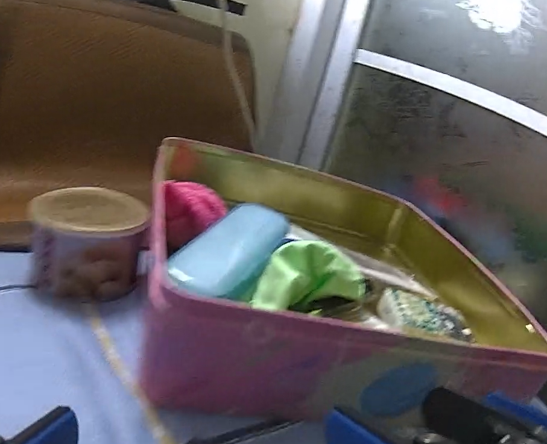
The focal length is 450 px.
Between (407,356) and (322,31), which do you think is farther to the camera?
(322,31)

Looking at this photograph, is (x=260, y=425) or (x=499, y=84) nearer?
(x=260, y=425)

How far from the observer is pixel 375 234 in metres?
0.536

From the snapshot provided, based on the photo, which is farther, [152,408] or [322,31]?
[322,31]

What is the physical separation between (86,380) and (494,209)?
0.493m

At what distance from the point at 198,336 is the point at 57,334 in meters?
0.099

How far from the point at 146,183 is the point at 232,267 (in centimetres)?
25.3

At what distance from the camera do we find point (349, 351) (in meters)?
0.213

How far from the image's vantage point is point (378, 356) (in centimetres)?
21.9

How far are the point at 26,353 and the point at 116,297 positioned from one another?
0.266ft

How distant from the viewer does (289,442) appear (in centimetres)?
21.3

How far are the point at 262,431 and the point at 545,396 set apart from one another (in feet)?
1.433

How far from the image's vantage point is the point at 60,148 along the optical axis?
0.437 meters

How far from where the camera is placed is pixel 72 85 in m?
0.427

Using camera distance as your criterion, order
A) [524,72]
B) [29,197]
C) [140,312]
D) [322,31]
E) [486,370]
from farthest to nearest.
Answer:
[322,31] > [524,72] > [29,197] > [140,312] > [486,370]

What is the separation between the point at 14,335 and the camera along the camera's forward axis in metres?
0.219

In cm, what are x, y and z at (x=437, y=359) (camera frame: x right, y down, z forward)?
(9.3, 7.2, 23.0)

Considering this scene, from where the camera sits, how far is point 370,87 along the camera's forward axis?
630 mm

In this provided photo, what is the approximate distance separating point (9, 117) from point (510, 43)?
0.579 meters

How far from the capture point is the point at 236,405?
0.704ft

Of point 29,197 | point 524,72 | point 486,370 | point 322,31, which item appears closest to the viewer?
point 486,370

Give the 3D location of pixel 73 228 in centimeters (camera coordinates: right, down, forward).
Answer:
(-12.0, 0.1, 25.5)

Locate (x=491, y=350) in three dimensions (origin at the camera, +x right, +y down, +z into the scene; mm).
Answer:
(133, 70, 239)
